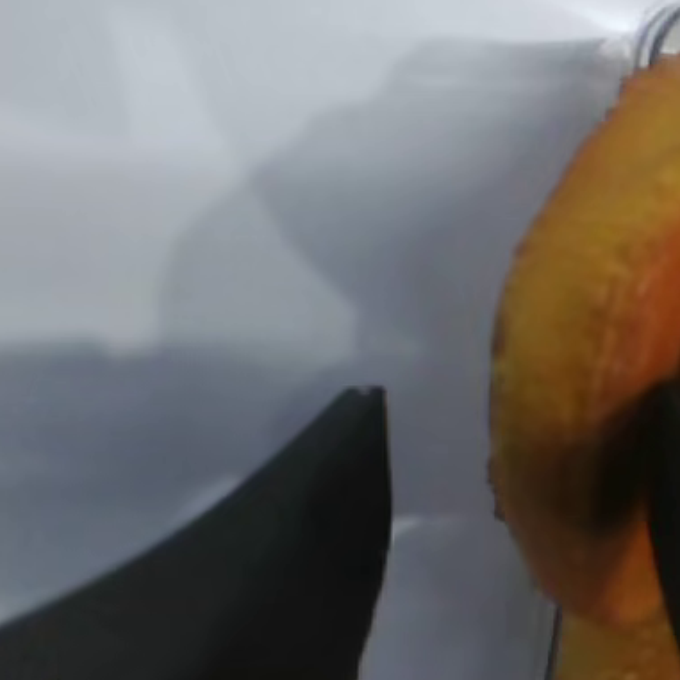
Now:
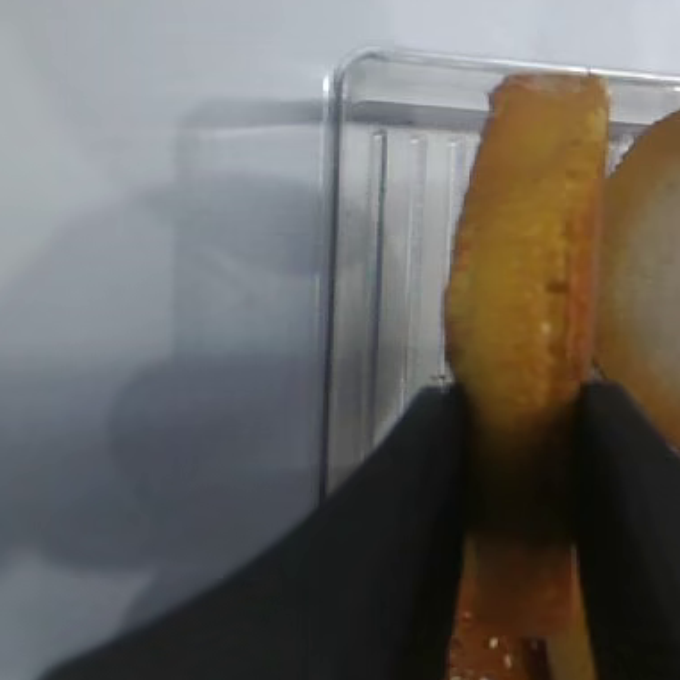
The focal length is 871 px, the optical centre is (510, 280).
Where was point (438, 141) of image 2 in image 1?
out of view
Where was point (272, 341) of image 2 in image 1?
hidden
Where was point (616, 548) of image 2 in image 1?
on the gripper
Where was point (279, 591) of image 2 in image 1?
on the gripper
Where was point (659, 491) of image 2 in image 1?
on the gripper
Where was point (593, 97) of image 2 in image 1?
moved
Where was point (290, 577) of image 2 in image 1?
on the gripper
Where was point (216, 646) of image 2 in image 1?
on the gripper
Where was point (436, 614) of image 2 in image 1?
on the gripper
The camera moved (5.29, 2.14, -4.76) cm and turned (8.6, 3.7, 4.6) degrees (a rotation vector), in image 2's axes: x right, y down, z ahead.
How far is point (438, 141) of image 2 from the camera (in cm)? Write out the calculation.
Match in image 1: out of view, so can't triangulate
Depth ≈ 25.1 cm
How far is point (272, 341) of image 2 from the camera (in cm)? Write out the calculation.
Match in image 1: hidden, so can't triangulate
Depth ≈ 24.3 cm
